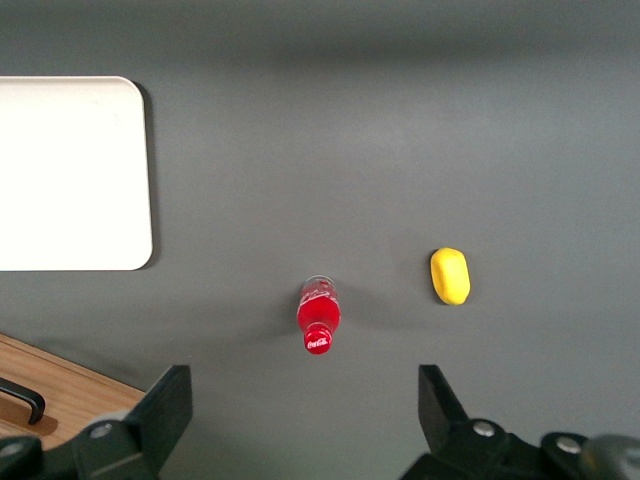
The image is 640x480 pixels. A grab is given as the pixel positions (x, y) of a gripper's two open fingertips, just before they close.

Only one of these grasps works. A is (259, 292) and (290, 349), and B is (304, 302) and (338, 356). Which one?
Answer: B

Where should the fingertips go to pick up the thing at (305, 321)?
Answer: [[287, 342], [341, 309]]

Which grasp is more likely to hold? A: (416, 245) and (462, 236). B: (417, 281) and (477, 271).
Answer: B

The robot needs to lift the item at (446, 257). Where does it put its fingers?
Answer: [[425, 279], [469, 269]]

